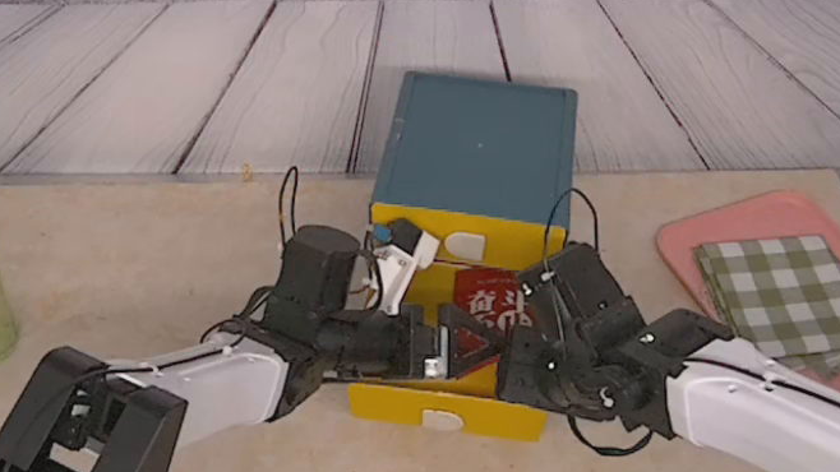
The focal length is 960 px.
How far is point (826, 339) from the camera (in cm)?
105.2
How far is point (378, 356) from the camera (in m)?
0.85
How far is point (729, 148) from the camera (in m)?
1.25
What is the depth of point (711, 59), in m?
1.15
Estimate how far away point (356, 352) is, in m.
0.84
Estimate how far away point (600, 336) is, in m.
0.70
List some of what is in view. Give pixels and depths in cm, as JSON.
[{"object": "green checkered cloth", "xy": [797, 296], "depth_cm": 109.5}]
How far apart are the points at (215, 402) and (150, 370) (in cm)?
6.5
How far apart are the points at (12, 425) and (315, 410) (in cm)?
48.6
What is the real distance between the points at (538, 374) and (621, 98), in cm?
51.4
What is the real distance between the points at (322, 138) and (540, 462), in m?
0.49
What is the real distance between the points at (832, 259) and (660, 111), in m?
0.27
